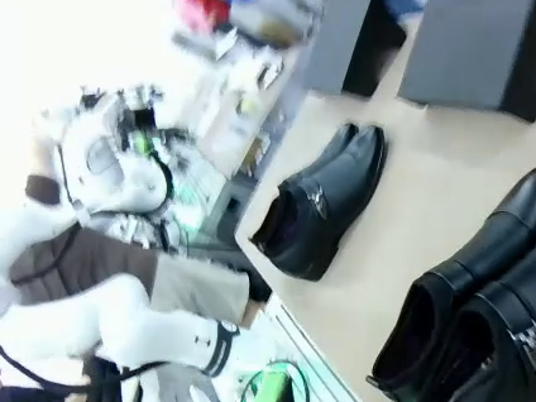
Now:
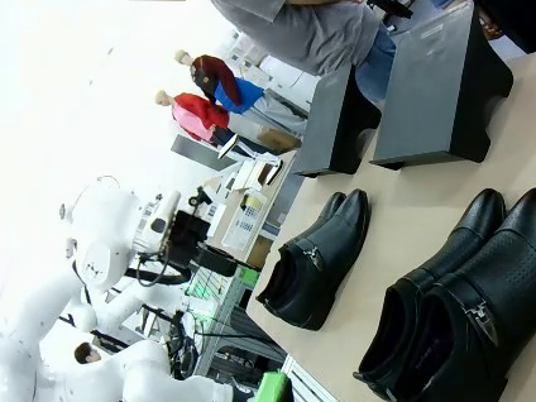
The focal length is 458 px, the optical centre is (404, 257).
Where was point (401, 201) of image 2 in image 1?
[425, 146]
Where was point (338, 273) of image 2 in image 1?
[344, 221]
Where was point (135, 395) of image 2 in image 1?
[114, 334]
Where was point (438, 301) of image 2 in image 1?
[480, 319]
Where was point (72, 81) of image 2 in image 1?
out of view
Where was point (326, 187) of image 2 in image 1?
[335, 108]
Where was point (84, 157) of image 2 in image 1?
[75, 51]
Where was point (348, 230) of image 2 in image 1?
[359, 172]
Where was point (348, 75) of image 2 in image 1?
out of view
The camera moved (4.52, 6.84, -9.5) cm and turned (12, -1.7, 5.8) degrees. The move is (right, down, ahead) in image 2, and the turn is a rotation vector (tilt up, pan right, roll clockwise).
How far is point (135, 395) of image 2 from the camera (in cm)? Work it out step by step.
Same point in image 1: (114, 334)
Lens distortion: too large to triangulate
Depth ≈ 80.4 cm
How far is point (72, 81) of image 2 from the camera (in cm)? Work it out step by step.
Same point in image 1: out of view, so can't triangulate
Depth ≈ 258.8 cm
